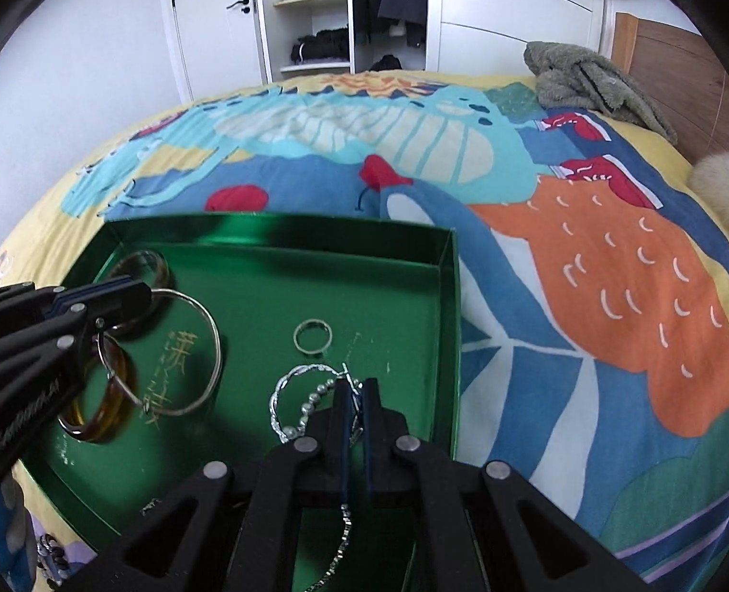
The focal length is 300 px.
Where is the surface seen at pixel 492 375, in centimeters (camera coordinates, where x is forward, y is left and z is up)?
(12.6, -6.1, -3.7)

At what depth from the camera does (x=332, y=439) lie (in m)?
0.079

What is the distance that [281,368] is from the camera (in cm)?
14.4

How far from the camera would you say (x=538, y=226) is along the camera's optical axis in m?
0.198

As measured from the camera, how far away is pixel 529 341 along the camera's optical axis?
13.4 cm

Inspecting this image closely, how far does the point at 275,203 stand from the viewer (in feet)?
0.734

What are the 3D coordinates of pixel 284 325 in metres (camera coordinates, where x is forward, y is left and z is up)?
(0.159, 0.044, -0.016)

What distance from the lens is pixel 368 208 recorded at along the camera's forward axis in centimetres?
21.0

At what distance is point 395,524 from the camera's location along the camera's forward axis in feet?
0.319

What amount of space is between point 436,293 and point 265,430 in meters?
0.119

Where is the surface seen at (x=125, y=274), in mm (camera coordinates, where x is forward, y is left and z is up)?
(181, 195, 20)

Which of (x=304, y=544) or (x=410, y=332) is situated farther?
(x=410, y=332)

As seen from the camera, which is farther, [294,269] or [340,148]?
[340,148]

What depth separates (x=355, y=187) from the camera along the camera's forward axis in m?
0.223

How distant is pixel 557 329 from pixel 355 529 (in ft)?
0.473

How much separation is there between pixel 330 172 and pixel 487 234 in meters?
0.144

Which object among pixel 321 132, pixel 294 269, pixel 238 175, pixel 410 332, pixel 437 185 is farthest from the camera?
pixel 321 132

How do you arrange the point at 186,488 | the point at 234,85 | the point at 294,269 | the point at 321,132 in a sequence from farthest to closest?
the point at 234,85, the point at 321,132, the point at 294,269, the point at 186,488

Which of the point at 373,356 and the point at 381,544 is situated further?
the point at 373,356

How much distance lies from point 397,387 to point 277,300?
8.6cm

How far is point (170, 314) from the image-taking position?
16.3 cm

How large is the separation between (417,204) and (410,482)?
17.3cm

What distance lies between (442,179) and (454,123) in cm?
18.6
